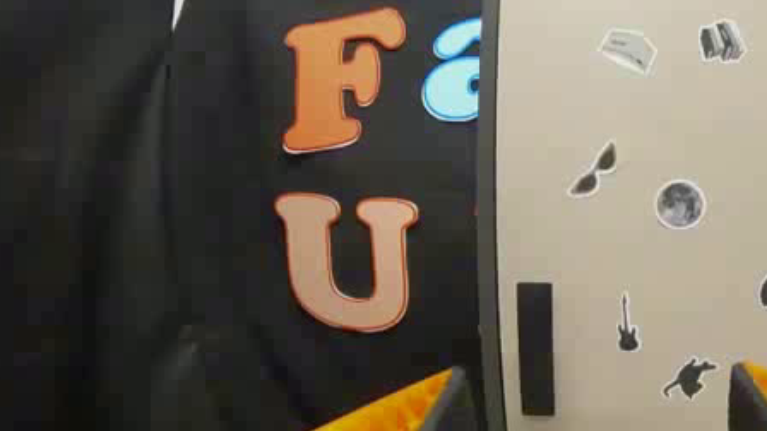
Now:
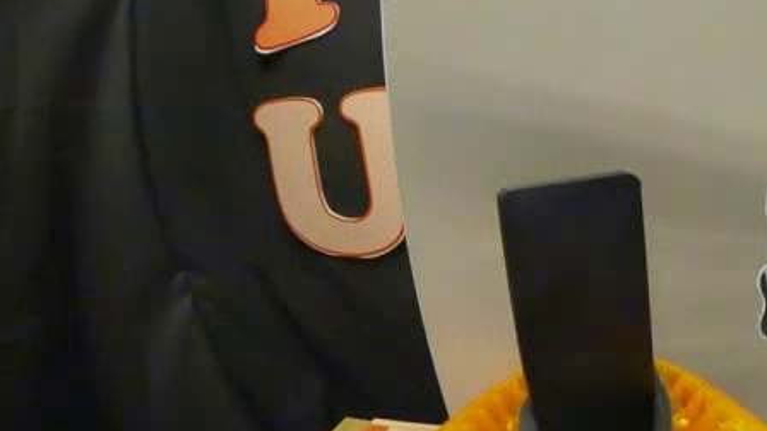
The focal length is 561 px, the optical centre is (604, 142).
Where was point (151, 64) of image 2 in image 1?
[182, 138]
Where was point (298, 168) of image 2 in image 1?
[312, 252]
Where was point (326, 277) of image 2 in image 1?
[324, 344]
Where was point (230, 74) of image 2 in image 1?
[254, 159]
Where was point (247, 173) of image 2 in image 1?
[262, 247]
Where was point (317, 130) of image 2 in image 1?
[333, 224]
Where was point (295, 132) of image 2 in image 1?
[313, 223]
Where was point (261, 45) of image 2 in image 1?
[288, 145]
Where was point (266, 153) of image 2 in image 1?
[283, 235]
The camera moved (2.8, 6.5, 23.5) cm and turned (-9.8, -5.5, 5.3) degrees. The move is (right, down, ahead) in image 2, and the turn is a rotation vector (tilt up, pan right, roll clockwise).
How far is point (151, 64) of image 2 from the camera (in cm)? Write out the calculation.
Match in image 1: (182, 138)
Lens distortion: too large to triangulate
Depth ≈ 75.0 cm
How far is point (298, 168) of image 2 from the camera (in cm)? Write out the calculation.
Match in image 1: (312, 252)
Lens distortion: too large to triangulate
Depth ≈ 75.0 cm
